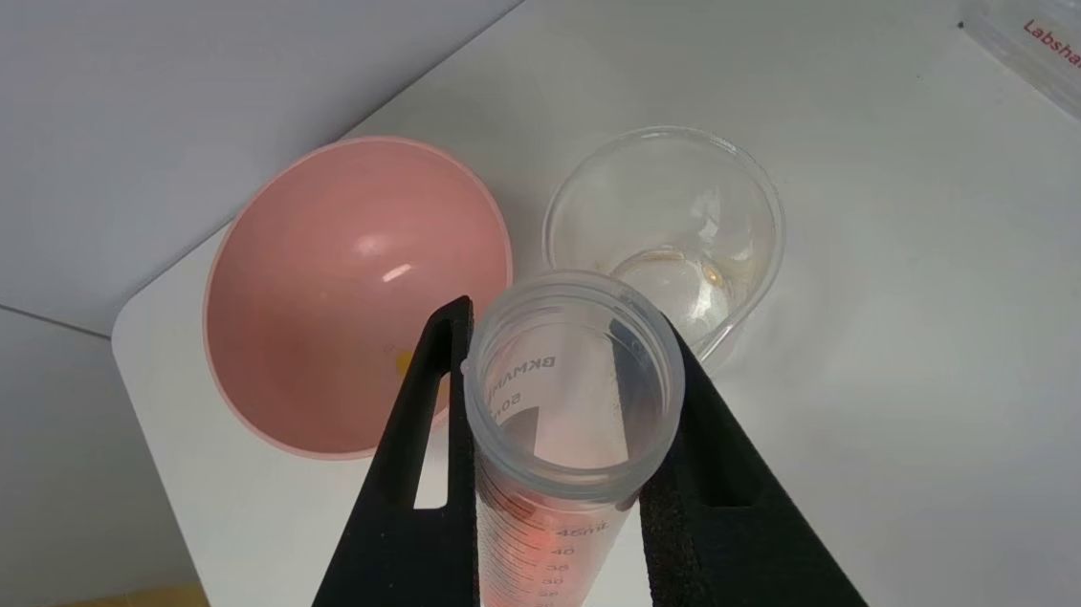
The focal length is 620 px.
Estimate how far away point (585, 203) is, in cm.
24.1
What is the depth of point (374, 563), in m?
0.072
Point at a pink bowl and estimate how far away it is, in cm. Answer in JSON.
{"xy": [369, 237], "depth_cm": 33.6}
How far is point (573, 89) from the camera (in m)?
0.356
